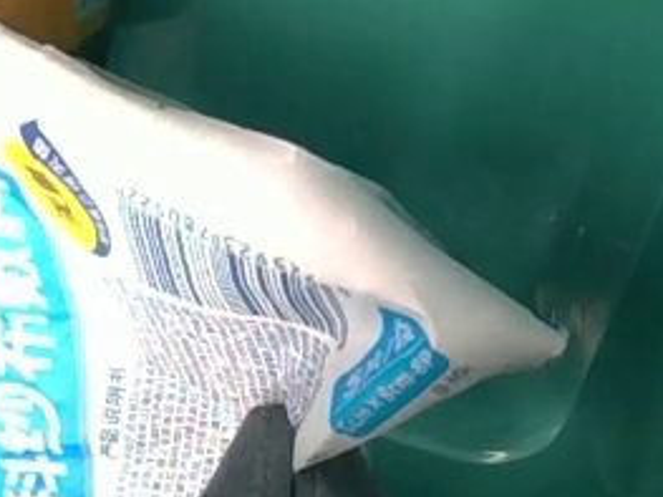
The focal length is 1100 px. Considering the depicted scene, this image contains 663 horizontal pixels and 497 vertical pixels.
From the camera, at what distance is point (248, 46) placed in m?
0.191

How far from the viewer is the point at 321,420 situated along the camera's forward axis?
0.131 m

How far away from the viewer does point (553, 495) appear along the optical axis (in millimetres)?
202

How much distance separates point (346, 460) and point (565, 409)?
10.1 cm

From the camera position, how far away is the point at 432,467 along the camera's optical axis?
22.0cm

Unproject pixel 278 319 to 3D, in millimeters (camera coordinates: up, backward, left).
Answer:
(-8, -128, 6)

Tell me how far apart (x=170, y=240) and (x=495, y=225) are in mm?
84

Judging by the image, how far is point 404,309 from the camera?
0.399ft

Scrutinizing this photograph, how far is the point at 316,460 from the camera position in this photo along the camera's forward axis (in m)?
0.121

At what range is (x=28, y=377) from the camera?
149mm

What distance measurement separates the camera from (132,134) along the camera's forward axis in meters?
0.124

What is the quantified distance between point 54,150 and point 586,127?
0.095m

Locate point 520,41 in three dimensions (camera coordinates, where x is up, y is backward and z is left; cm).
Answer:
(3.4, -18.1, -3.1)

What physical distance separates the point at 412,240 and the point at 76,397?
5.5cm

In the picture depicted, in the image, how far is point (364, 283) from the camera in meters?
0.122

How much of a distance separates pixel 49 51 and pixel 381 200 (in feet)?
0.140

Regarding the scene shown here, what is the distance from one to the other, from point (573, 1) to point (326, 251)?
0.256 ft

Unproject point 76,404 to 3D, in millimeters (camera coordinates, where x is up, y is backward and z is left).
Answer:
(-22, -149, 35)
